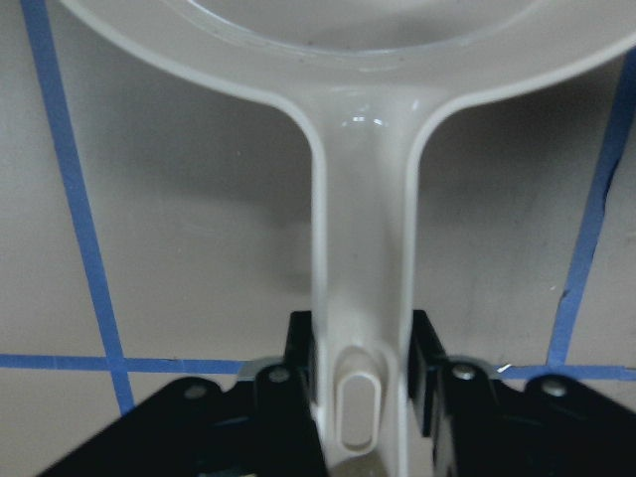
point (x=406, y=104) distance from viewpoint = 0.149 m
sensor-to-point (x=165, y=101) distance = 0.199 m
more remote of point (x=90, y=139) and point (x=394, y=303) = point (x=90, y=139)
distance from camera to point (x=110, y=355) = 0.246 m
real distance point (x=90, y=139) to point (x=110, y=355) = 0.115 m
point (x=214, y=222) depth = 0.217 m
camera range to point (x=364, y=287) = 0.153 m
